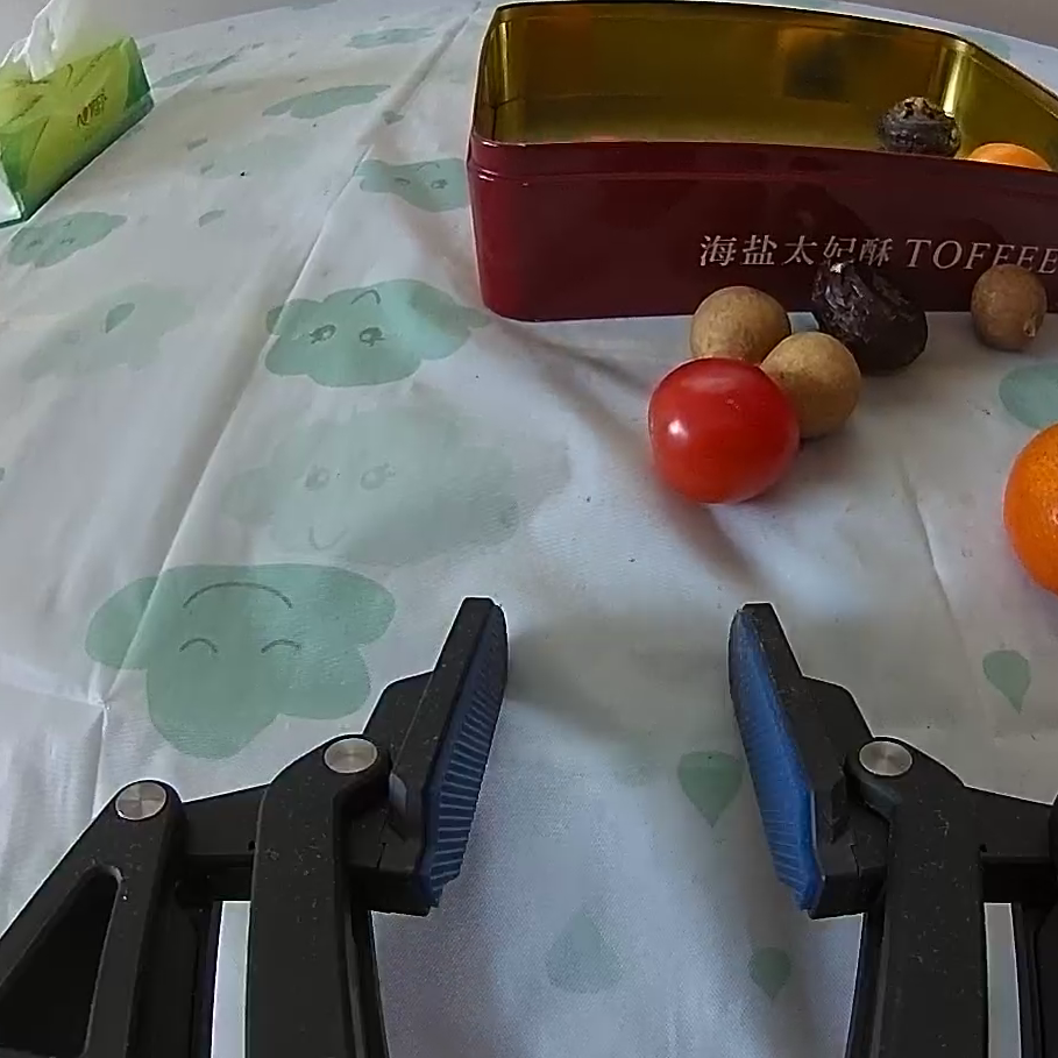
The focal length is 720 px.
Planning a pinch grasp on the red tomato: how wide is it? Roughly is fine. Reply in plain English.
Answer:
It measures about 30 mm.
From where this photo was taken, how far away is the red tomato? Roughly is fine. Reply in plain English.
Answer:
About 137 mm.
